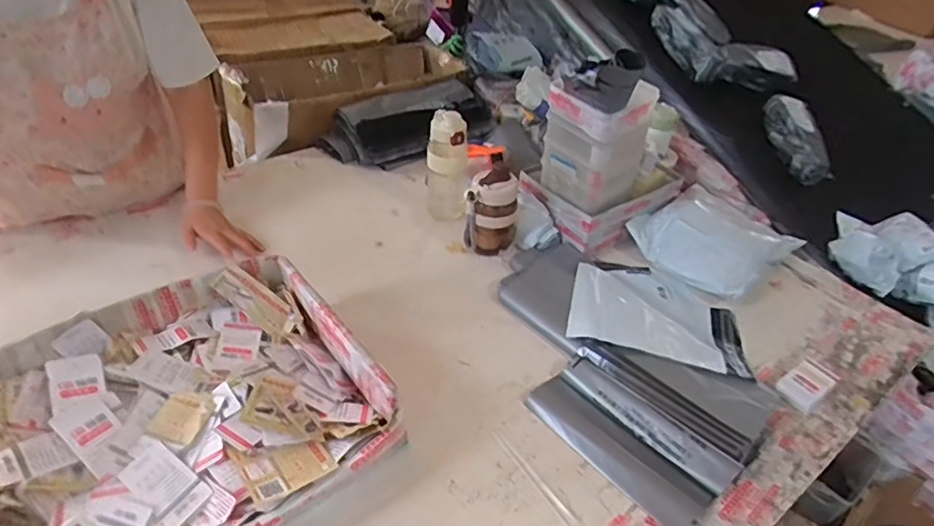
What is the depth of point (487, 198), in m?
1.05
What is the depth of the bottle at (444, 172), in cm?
114.8
